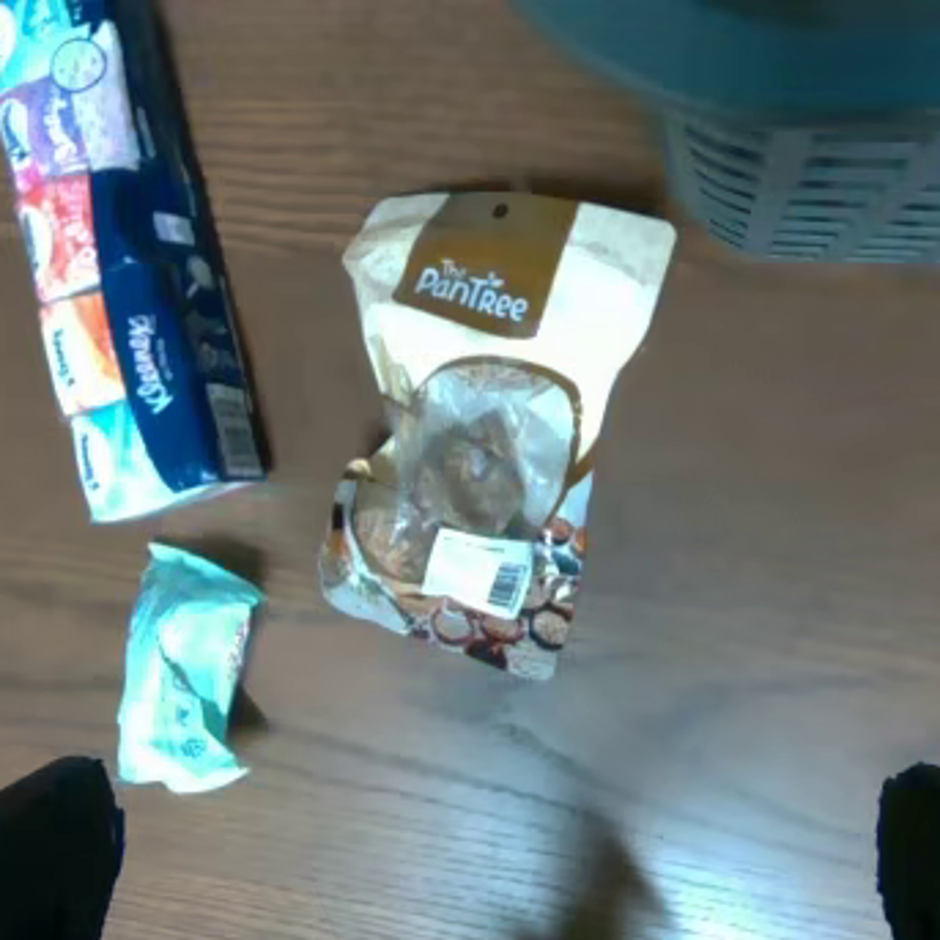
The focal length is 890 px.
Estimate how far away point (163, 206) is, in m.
0.43
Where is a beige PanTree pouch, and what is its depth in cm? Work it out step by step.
Location: (508, 278)
Edges: (407, 633), (523, 196)
Apparent span = √((523 − 407)² + (633 − 196)²) = 452 px
Physical span ≈ 20.9 cm
Depth = focal length × physical span / apparent span = 890 × 20.9 / 452 = 41.2 cm
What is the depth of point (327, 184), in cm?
45.7
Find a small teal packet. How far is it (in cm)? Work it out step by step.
Location: (198, 601)
Edges: (177, 790), (199, 558)
Apparent span = √((199 − 177)² + (790 − 558)²) = 233 px
Physical span ≈ 11.5 cm
Depth = focal length × physical span / apparent span = 890 × 11.5 / 233 = 43.9 cm
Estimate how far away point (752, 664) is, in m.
0.42
